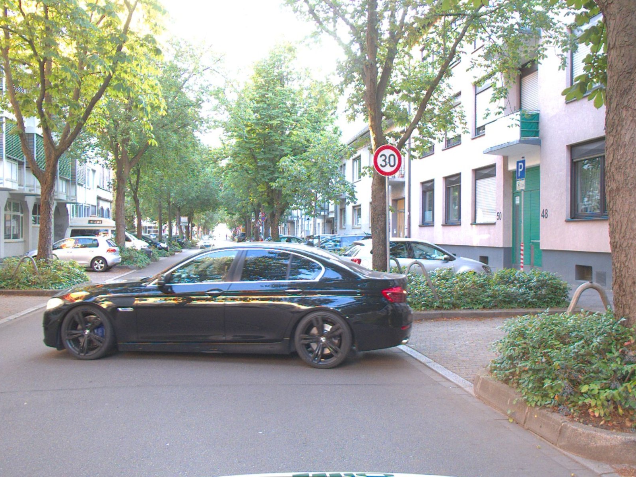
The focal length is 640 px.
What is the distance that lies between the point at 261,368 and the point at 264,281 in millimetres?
991

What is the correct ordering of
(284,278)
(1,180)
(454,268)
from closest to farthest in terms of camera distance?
1. (284,278)
2. (454,268)
3. (1,180)

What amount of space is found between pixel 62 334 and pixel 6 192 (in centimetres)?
2689

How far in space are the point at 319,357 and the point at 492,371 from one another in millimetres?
2051

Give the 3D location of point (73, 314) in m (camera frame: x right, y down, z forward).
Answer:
(-3.06, 0.90, 8.00)

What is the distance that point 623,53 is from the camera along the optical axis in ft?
17.3

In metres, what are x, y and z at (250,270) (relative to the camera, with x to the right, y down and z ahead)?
(-0.85, 0.38, 8.02)

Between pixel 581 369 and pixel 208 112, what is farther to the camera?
pixel 208 112

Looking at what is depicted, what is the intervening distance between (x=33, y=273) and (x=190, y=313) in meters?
11.5

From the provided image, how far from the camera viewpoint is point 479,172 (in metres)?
23.3

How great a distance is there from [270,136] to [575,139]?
22780 mm

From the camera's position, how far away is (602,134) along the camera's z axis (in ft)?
51.5

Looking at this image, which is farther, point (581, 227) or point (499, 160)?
point (499, 160)

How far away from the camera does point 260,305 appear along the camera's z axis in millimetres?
7652

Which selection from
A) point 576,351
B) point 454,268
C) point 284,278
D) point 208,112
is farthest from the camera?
point 208,112

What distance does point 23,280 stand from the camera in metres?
16.8

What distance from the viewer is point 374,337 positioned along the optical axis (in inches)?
303

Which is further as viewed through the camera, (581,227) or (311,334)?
(581,227)

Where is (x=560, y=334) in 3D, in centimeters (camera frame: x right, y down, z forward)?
(211, 79, 561)

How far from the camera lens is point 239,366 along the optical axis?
7.52 m

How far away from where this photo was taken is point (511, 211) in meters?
21.2

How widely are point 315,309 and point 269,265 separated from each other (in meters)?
1.46

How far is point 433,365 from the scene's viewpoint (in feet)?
25.7
